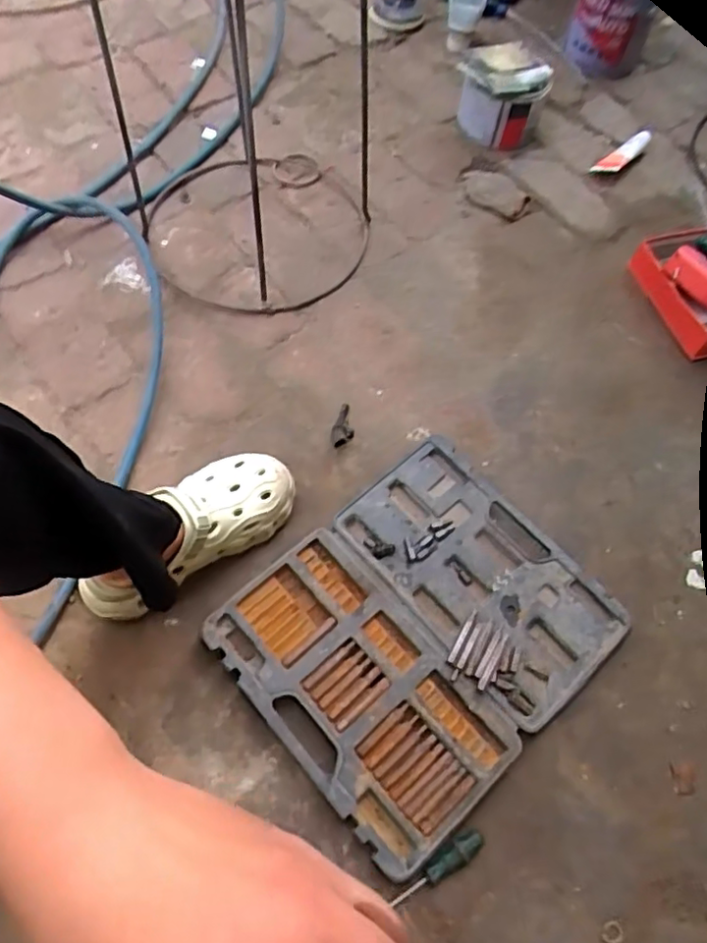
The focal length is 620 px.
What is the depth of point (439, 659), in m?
0.710
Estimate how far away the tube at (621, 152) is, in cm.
113.9
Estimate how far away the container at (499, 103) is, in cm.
114.2
